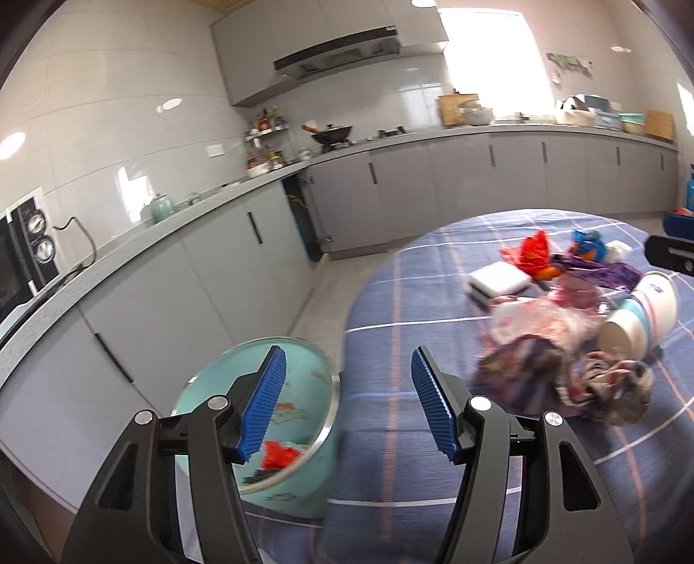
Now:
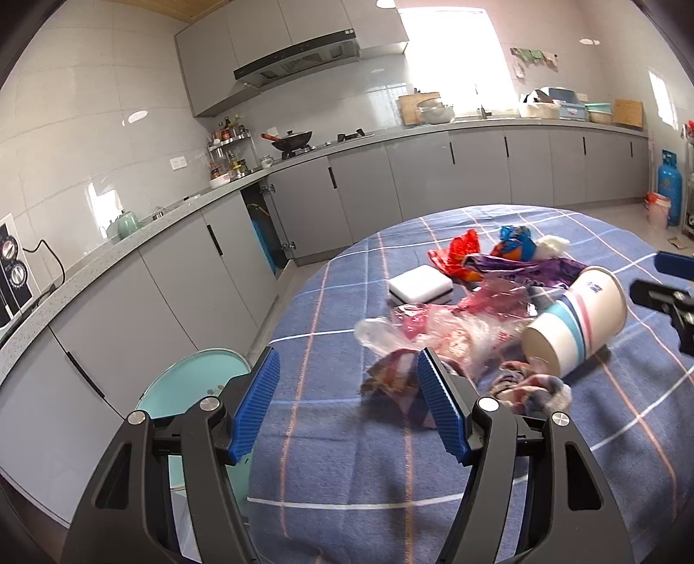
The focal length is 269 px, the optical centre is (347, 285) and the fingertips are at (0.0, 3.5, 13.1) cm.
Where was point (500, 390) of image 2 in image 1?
[594, 375]
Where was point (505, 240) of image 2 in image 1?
[580, 242]
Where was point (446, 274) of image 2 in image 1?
[523, 271]
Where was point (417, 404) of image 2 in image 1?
[527, 390]
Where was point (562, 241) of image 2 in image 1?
[625, 246]
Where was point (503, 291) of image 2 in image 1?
[583, 288]
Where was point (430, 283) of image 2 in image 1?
[511, 279]
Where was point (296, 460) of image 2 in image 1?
[402, 456]
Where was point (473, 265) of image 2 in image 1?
[560, 263]
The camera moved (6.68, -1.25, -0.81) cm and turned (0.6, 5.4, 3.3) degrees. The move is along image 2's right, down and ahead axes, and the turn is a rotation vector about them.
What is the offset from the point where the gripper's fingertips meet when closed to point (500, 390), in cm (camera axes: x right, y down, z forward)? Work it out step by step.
In image 1: (594, 375)
Lens distortion: too large to triangulate
Depth by eye ≈ 14.4 cm
Right of the camera ≈ 10.0 cm
Down from the camera ≈ 6.8 cm
Offset = (right, down, depth) − fingertips = (10.0, 6.8, 14.4) − (0.0, 3.5, 13.1) = (10.0, 3.3, 1.3) cm
If I closed now, would that point be between the fingertips? no
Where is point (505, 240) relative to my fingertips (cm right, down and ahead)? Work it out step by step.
In image 1: (580, 242)
Lens distortion: too large to triangulate
Depth by eye ≈ 23.5 cm
Right of the camera ≈ 16.0 cm
Down from the camera ≈ -4.6 cm
Offset = (right, down, depth) − fingertips = (16.0, -4.6, 23.5) − (0.0, 3.5, 13.1) = (16.0, -8.1, 10.4) cm
If I closed now, would that point be between the fingertips? no
